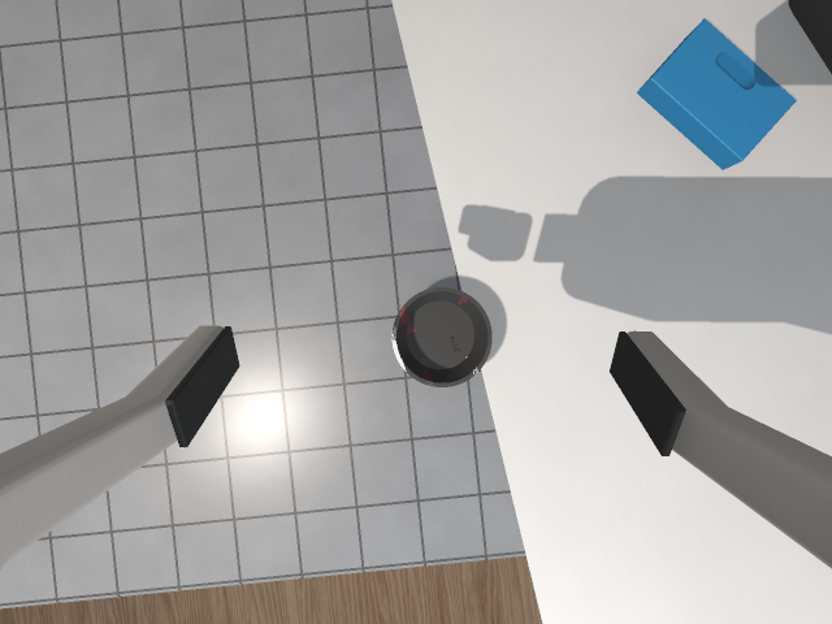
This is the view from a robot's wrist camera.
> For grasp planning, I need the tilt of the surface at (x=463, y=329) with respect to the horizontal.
0 deg
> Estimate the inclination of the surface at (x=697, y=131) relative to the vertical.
1 deg
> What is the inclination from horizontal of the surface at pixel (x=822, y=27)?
90 deg
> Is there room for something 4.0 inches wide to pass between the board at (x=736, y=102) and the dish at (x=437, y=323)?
yep
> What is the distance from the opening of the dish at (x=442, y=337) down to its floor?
0.8 inches
